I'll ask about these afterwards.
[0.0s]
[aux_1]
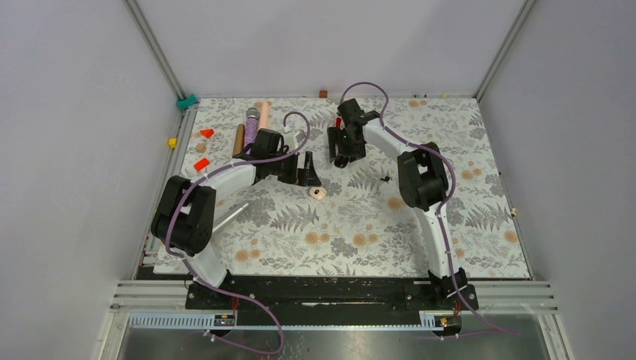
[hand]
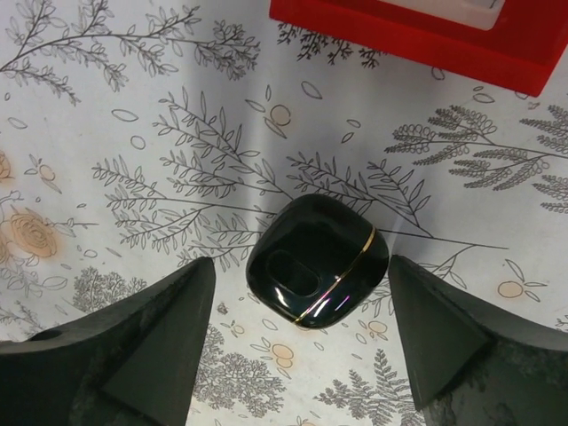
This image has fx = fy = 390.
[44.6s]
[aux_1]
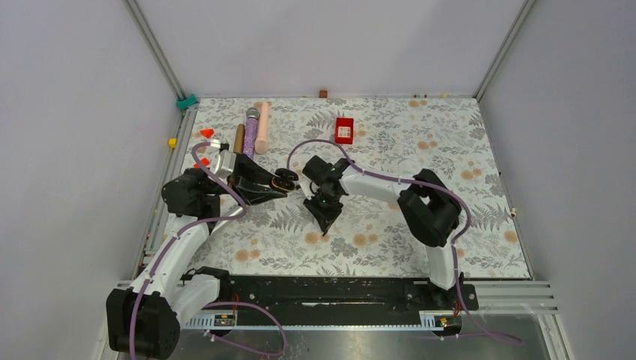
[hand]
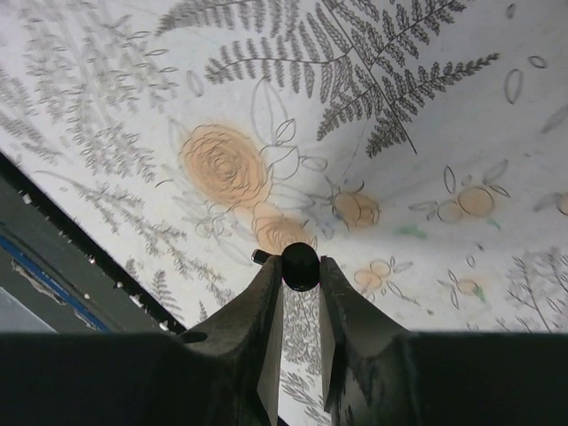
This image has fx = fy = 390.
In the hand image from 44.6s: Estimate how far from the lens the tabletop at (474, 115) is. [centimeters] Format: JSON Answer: {"answer_cm": 11.6}
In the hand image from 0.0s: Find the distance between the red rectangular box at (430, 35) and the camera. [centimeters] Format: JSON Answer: {"answer_cm": 8.3}
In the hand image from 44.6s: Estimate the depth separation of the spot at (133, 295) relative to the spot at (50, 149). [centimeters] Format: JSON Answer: {"answer_cm": 6.0}
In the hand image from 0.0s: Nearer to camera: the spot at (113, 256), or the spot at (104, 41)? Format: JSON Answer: {"answer": "spot at (104, 41)"}
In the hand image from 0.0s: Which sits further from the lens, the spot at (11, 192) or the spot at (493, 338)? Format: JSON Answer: {"answer": "spot at (11, 192)"}
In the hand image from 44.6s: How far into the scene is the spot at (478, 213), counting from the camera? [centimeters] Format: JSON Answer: {"answer_cm": 13.4}
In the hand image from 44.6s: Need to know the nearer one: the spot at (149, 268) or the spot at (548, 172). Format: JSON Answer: {"answer": "spot at (548, 172)"}
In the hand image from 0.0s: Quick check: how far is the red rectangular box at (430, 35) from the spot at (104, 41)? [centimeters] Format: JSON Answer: {"answer_cm": 11.6}
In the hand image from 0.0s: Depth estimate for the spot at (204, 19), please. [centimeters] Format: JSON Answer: {"answer_cm": 12.8}
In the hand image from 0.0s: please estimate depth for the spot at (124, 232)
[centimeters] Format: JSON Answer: {"answer_cm": 18.4}
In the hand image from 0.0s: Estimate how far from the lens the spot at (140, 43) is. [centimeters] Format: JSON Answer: {"answer_cm": 13.9}
